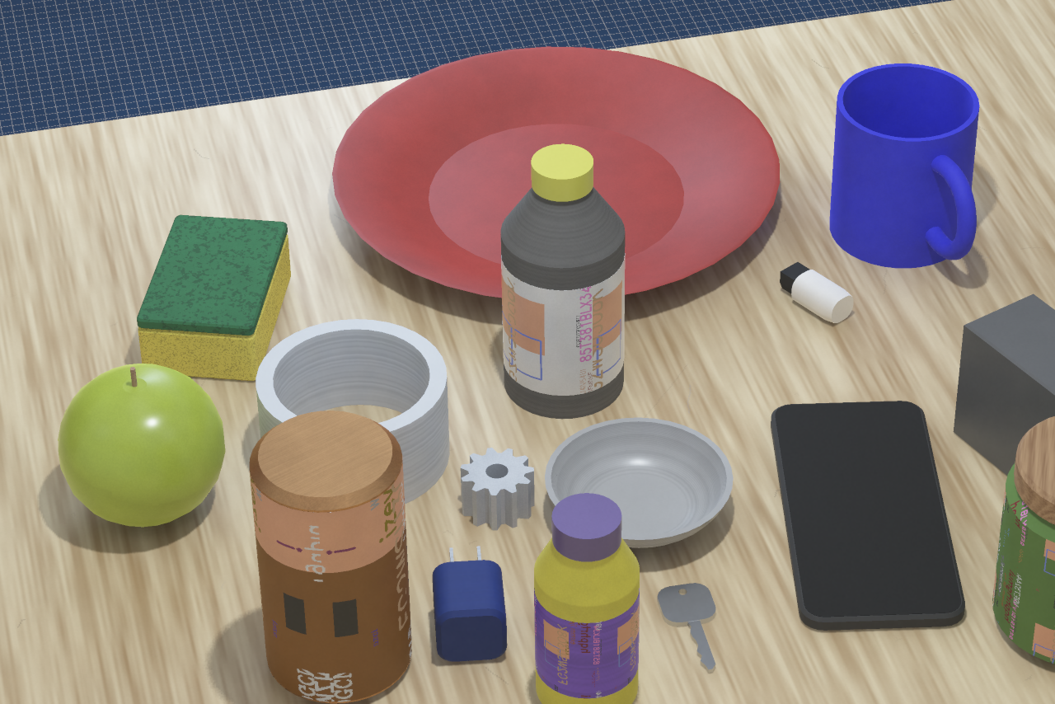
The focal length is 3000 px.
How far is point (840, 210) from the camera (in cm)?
159.6
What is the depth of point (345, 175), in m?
1.631
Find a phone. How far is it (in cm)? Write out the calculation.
Pixel: (865, 517)
Edge pixels: (786, 527), (943, 503)
Apparent size = √((943 - 786)² + (527 - 503)²) = 159 px
Actual size ≈ 7.7 cm
Depth = focal length × actual size / apparent size = 3000 × 7.7 / 159 = 145.3 cm
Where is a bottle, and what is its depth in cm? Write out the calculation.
Pixel: (563, 291)
Edge pixels: (562, 144), (562, 418)
Apparent size = 418 - 144 = 274 px
Actual size ≈ 14.2 cm
Depth = focal length × actual size / apparent size = 3000 × 14.2 / 274 = 155.5 cm
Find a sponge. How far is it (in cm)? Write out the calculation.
Pixel: (215, 297)
Edge pixels: (153, 273), (278, 313)
Apparent size = √((278 - 153)² + (313 - 273)²) = 131 px
Actual size ≈ 6.7 cm
Depth = focal length × actual size / apparent size = 3000 × 6.7 / 131 = 153.4 cm
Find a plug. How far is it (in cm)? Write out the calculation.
Pixel: (469, 610)
Edge pixels: (466, 560), (473, 660)
Apparent size = √((473 - 466)² + (660 - 560)²) = 100 px
Actual size ≈ 4.5 cm
Depth = focal length × actual size / apparent size = 3000 × 4.5 / 100 = 135.0 cm
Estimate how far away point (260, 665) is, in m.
1.361
